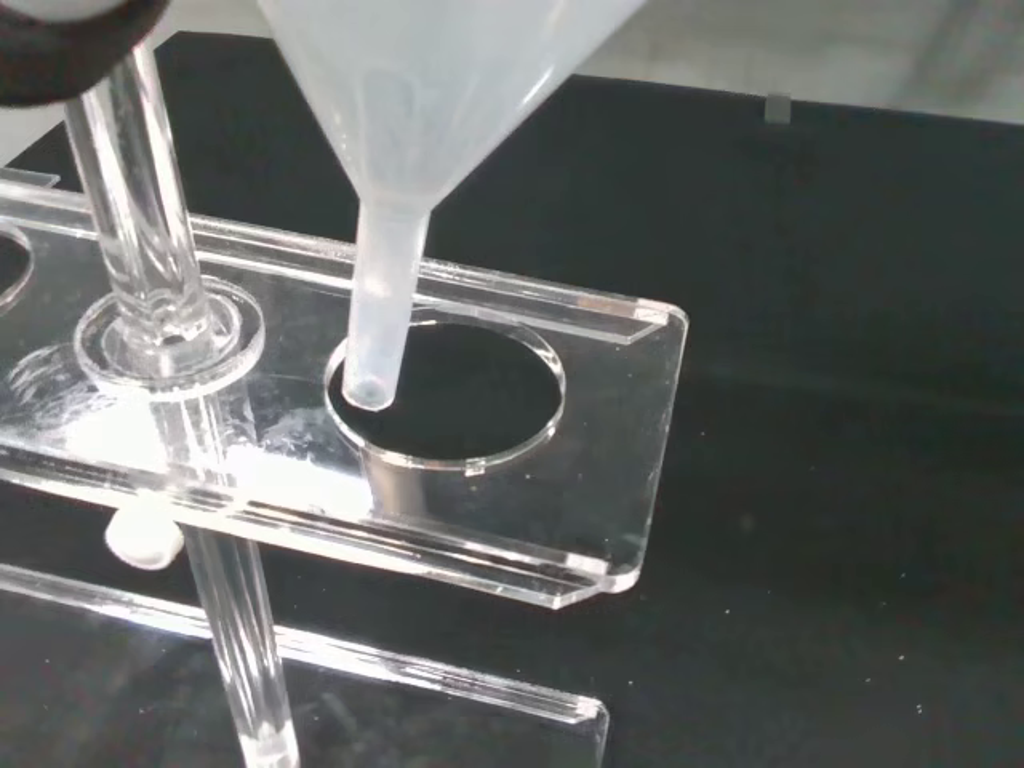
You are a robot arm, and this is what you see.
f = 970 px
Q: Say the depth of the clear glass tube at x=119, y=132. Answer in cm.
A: 16.1 cm
